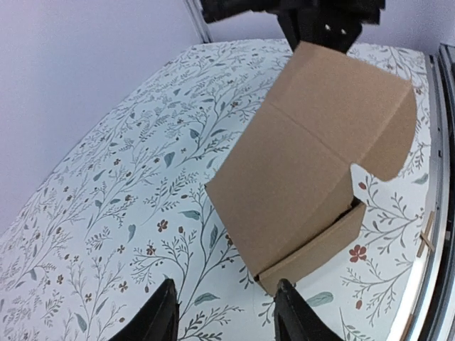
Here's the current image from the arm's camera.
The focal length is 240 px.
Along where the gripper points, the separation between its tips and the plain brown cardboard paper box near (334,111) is 0.078 m.
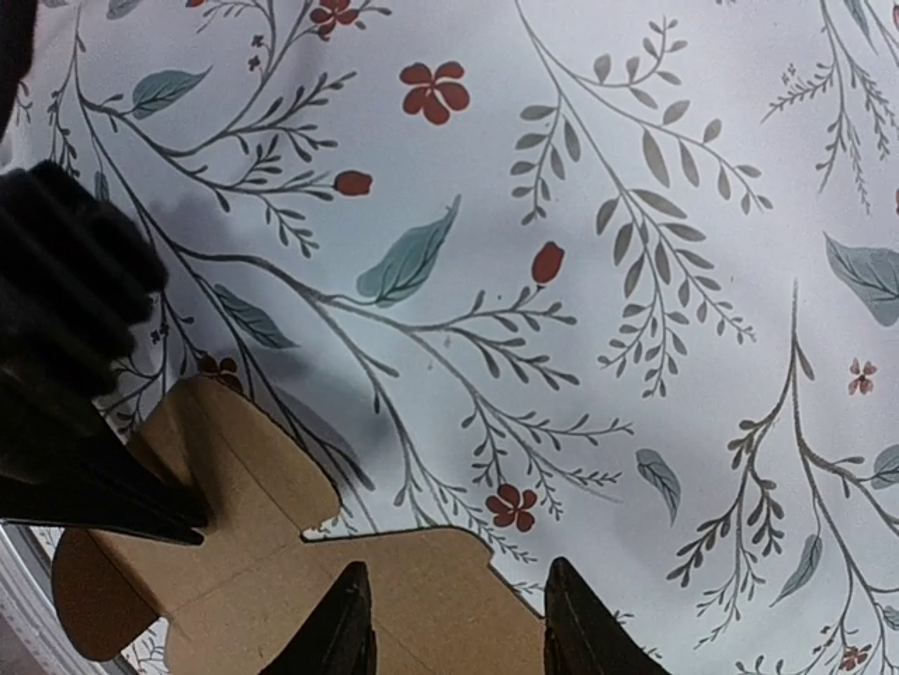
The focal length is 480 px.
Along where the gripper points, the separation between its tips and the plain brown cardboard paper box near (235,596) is 0.028 m.
